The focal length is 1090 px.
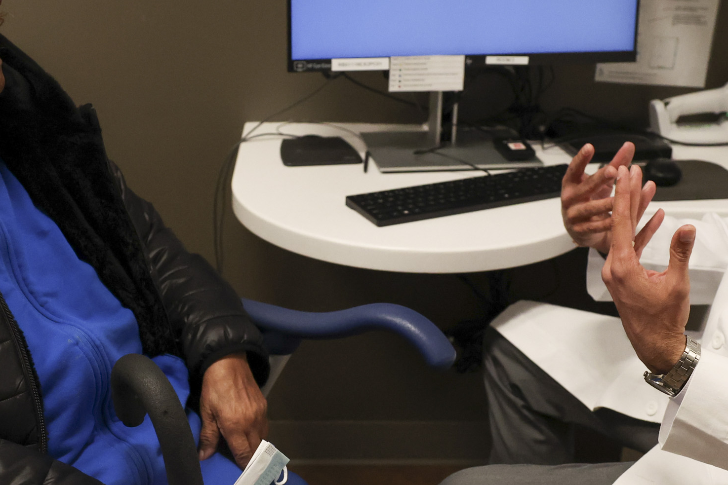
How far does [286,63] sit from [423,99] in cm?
30

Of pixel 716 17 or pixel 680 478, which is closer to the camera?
pixel 680 478

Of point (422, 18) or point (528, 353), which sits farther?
point (422, 18)

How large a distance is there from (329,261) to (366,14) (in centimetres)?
47

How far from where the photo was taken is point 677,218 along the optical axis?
179 cm

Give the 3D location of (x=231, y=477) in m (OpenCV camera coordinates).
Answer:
(-0.18, 0.32, 1.49)

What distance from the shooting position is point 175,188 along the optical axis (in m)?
2.30

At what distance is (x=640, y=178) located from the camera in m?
1.40

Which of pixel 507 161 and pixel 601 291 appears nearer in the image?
pixel 601 291

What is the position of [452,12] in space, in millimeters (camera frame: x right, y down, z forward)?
(162, -422, 1987)

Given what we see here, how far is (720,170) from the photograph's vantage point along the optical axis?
203 cm

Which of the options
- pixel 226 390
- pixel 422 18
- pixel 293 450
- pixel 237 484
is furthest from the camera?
pixel 293 450

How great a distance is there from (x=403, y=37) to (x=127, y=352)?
0.82 meters

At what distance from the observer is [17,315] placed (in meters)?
1.36

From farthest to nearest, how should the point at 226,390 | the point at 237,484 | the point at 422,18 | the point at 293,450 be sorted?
the point at 293,450 → the point at 422,18 → the point at 226,390 → the point at 237,484

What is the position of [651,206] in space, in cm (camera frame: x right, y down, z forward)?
(48, -6, 181)

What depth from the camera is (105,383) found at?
142 cm

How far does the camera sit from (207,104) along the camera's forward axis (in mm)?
2227

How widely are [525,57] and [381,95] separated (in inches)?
13.8

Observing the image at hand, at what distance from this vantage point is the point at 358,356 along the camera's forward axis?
8.10 ft

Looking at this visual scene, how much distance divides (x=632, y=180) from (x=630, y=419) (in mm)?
466

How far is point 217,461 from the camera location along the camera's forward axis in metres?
1.51

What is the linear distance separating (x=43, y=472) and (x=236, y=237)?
1146 mm
